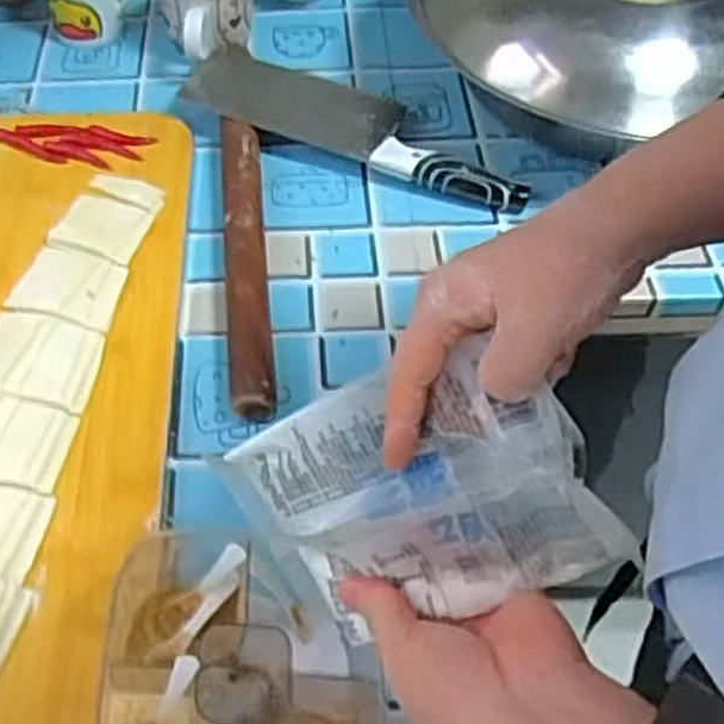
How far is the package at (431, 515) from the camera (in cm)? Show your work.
Edge pixels: (264, 545), (584, 444)
True span across the line of sight ~ 14.4 cm
Span in pixels = sqrt((584 - 264)**2 + (545 - 444)**2) = 336 px
Focal length ~ 900 px
Distance from the camera = focal length * true span / span in pixels = 900 * 14.4 / 336 = 38.6 cm
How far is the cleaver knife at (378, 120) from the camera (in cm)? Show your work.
Edge pixels: (191, 70), (530, 191)
True span across the line of sight ~ 30.6 cm
Span in pixels = sqrt((530 - 191)**2 + (191 - 70)**2) = 360 px
Distance from the camera = focal length * true span / span in pixels = 900 * 30.6 / 360 = 76.5 cm
